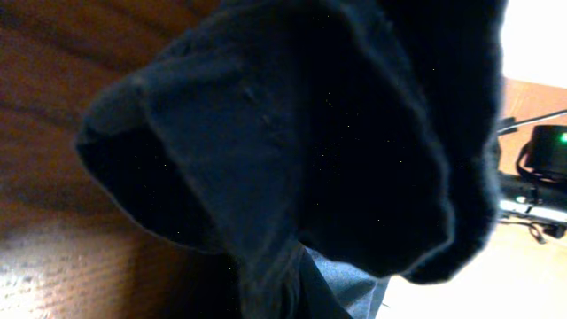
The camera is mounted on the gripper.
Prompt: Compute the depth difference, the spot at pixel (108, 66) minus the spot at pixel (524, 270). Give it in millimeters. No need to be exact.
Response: -763 millimetres

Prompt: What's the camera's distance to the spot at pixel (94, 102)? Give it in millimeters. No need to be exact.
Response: 67 millimetres

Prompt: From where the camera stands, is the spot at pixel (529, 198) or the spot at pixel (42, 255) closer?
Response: the spot at pixel (42, 255)

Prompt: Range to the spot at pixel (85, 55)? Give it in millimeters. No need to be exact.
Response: 63 millimetres

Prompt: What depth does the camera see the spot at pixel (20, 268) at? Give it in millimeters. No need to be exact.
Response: 67 millimetres

